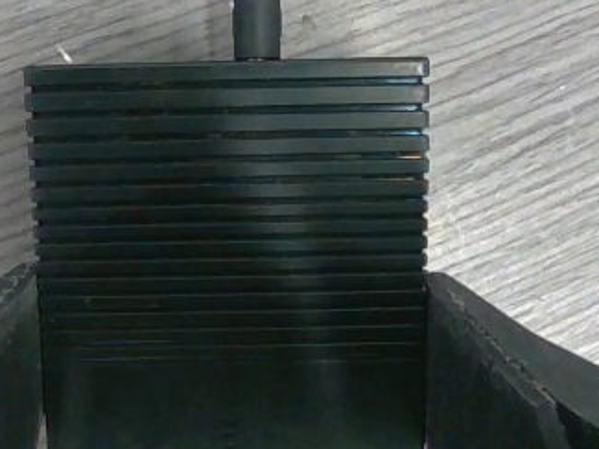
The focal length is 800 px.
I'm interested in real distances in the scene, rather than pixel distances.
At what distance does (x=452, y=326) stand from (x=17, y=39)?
0.311ft

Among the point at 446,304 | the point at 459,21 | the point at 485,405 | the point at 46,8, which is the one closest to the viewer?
the point at 485,405

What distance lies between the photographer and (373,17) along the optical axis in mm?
164

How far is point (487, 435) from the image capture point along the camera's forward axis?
0.101 m

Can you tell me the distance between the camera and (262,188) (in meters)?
0.129

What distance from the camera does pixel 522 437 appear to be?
89 millimetres

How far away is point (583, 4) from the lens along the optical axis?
17.7 cm

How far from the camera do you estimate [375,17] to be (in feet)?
0.539

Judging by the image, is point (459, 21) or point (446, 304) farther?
point (459, 21)

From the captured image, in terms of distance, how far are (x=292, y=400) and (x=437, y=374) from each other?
0.081 feet

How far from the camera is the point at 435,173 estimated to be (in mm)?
173

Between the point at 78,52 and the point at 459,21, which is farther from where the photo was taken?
the point at 459,21

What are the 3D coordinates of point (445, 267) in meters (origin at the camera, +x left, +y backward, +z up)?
(-0.031, -0.177, -0.009)

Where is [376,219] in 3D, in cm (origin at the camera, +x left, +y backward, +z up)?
(-1.2, -13.1, 0.1)

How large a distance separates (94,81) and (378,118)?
4.6 cm

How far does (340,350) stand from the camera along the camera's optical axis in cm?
13.3

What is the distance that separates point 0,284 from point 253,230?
0.043 metres

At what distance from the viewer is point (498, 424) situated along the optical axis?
0.097m

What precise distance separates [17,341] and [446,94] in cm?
10.1

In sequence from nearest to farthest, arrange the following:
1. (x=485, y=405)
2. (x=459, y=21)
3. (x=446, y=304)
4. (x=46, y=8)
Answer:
1. (x=485, y=405)
2. (x=446, y=304)
3. (x=46, y=8)
4. (x=459, y=21)

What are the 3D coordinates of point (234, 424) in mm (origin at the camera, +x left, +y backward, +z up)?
(11, -133, -33)

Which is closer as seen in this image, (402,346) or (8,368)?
(8,368)
